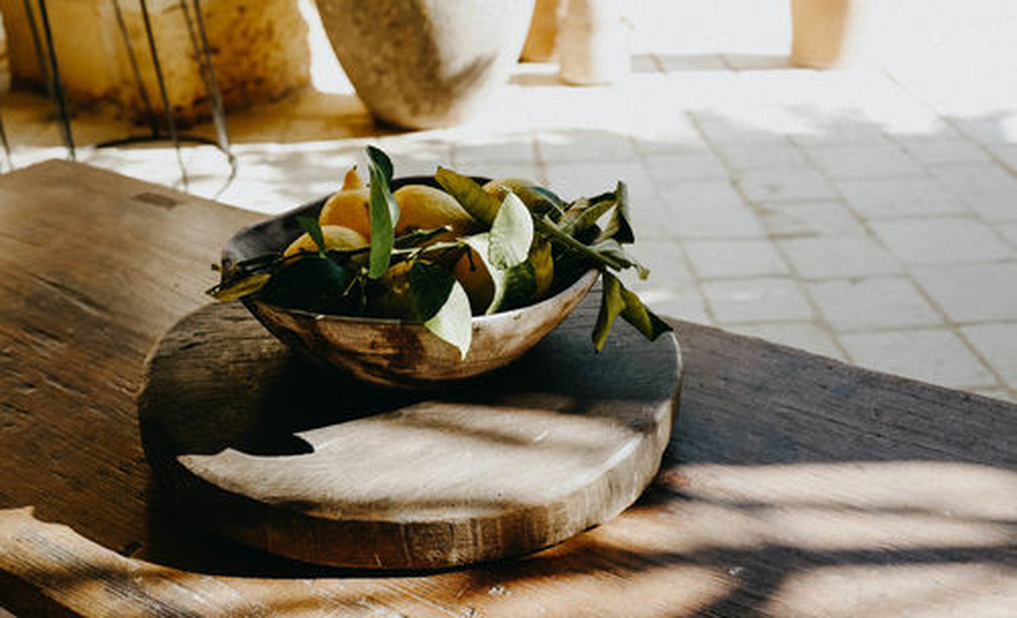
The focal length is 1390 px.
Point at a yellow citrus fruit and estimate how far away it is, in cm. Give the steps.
Location: (330, 240)
Opposite edges: (283, 253), (363, 234)
Span in pixels = √((363 − 283)² + (253 − 234)²) = 82 px
Actual span ≈ 6.8 cm
Depth = focal length × actual span / span in pixels = 1390 × 6.8 / 82 = 115.3 cm
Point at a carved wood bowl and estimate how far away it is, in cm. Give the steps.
Location: (397, 336)
Opposite edges: (222, 259), (535, 344)
Span in pixels = √((535 − 222)² + (344 − 259)²) = 324 px
Actual span ≈ 26.3 cm
Depth = focal length × actual span / span in pixels = 1390 × 26.3 / 324 = 112.8 cm
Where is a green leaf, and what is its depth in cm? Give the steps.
Location: (381, 212)
Opposite edges: (381, 151), (381, 275)
Span in pixels = 275 − 151 = 124 px
Actual span ≈ 9.6 cm
Depth = focal length × actual span / span in pixels = 1390 × 9.6 / 124 = 107.6 cm
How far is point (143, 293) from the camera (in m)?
1.507
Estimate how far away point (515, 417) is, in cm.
119.1
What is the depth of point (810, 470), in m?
1.203
